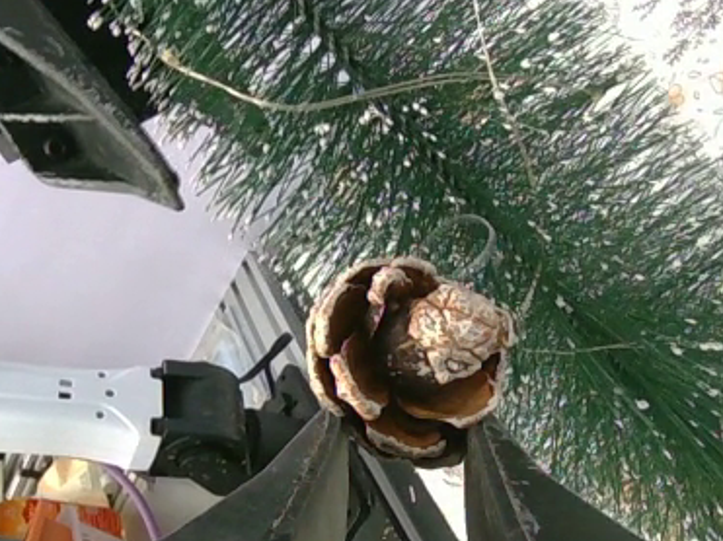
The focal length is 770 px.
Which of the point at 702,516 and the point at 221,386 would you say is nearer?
the point at 702,516

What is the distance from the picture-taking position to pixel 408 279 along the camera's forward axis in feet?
0.431

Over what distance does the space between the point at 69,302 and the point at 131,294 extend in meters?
0.065

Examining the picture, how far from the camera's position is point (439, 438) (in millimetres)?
130

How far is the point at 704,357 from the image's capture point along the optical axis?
0.214m

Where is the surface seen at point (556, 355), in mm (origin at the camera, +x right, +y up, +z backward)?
(55, -24, -210)

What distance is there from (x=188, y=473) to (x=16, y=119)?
0.382 m

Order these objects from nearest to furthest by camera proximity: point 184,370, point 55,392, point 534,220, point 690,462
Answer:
point 534,220
point 690,462
point 55,392
point 184,370

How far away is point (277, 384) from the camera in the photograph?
2.391 feet

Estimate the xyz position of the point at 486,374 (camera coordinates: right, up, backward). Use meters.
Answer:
(0.021, -0.018, -0.128)

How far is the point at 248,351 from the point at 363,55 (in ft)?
2.224

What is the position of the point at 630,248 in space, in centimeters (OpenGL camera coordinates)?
(7.1, 0.6, -19.9)

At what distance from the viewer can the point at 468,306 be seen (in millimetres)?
125

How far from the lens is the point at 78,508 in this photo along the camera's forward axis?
2.735 ft

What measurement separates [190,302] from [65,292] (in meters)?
0.137

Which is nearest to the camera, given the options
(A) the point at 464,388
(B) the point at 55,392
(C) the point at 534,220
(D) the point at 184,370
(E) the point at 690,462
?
(A) the point at 464,388

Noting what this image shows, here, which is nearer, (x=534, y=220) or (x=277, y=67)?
(x=277, y=67)

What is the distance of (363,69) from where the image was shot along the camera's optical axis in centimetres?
17.1

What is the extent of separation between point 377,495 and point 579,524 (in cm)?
50.2

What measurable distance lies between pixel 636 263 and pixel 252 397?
2.001 ft

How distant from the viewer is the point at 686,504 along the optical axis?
0.749 ft

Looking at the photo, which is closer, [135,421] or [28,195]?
[135,421]

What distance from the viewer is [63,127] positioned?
230 millimetres
